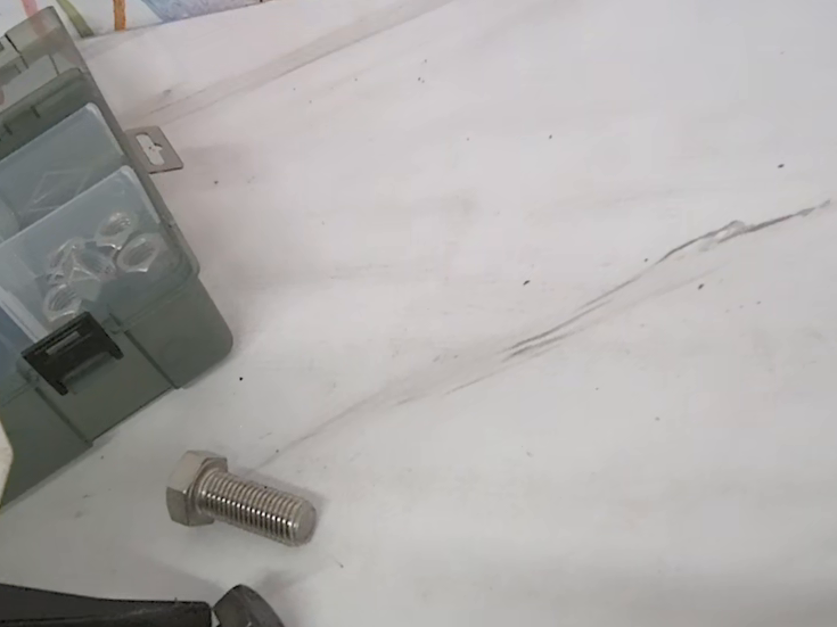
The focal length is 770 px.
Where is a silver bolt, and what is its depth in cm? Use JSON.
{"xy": [210, 495], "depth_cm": 26.1}
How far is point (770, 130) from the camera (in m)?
0.296
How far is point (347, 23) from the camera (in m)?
0.439
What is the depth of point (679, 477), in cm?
23.1
